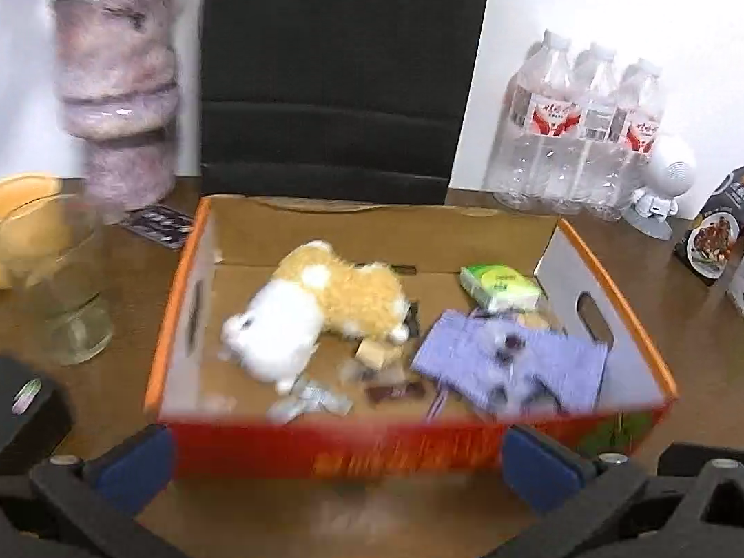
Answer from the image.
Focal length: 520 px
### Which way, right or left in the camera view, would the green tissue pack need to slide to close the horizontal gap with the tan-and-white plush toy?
Left.

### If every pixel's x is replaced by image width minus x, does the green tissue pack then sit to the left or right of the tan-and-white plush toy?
Left.

